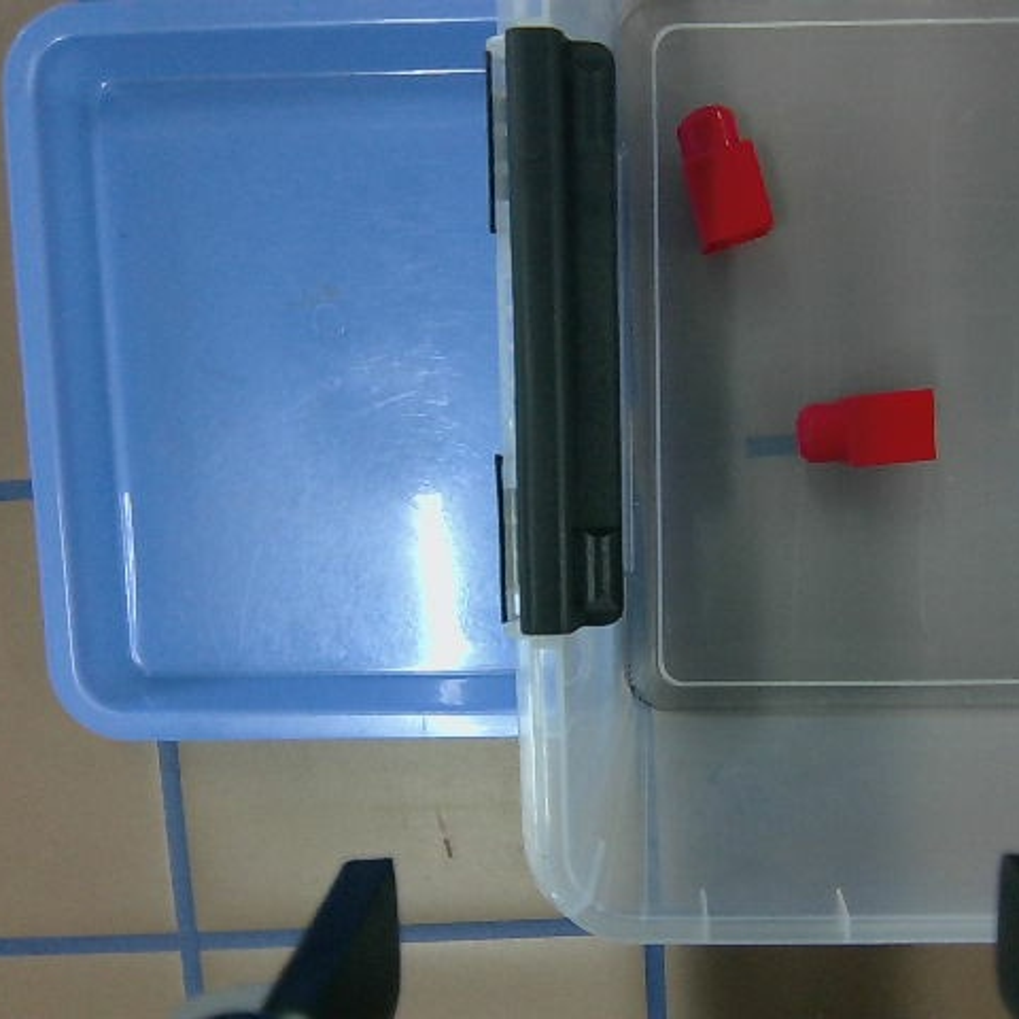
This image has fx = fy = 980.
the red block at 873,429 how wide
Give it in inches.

~1.2 inches

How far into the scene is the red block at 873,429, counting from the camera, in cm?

~42.8 centimeters

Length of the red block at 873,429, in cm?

~5.8 centimeters

